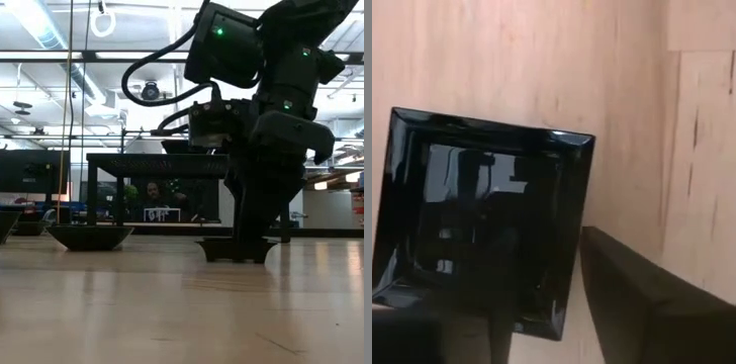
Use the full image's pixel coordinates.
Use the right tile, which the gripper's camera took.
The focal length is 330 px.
Camera view: the square plate at (478, 219) left or right of the gripper?

left

